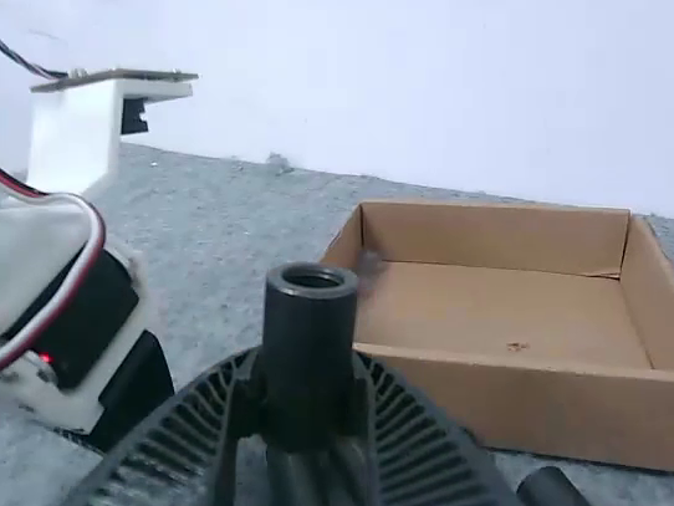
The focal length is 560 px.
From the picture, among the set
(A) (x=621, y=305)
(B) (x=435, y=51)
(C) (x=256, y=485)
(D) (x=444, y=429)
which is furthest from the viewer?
(B) (x=435, y=51)

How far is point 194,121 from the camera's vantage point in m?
0.60

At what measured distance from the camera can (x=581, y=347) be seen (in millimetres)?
289

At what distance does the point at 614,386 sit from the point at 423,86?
33.3cm

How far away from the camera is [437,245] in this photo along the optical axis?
0.37 m

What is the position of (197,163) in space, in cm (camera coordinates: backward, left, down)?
(-57.4, 14.4, -9.2)

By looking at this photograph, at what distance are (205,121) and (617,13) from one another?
0.39m

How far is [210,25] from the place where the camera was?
53.7 centimetres

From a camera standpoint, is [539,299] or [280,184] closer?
[539,299]

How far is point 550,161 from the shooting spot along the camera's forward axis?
45.7 centimetres

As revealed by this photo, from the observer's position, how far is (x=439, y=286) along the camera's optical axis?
35.2cm

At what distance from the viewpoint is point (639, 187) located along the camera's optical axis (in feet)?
1.43

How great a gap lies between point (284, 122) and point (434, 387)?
0.39 m

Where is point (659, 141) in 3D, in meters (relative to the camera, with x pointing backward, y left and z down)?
(-0.415, -0.233, -0.081)

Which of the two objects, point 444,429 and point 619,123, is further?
point 619,123

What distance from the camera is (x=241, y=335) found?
1.001 feet

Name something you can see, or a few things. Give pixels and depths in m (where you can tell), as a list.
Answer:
- black sleeve [309, 321]
- cardboard box [526, 402]: 0.216 m

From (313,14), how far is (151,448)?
0.47 metres
